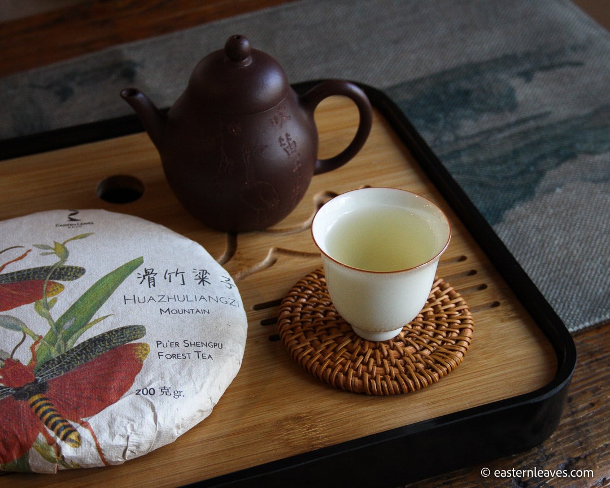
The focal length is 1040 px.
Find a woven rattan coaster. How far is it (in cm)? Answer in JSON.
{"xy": [367, 357], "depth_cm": 51.3}
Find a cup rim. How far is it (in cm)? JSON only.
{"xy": [391, 271], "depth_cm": 48.8}
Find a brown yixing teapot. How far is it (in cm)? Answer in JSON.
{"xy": [243, 138], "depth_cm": 54.6}
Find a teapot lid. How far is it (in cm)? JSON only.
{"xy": [238, 79], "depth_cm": 53.6}
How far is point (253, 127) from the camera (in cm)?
54.6
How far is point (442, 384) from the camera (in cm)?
50.9
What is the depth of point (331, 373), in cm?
50.6
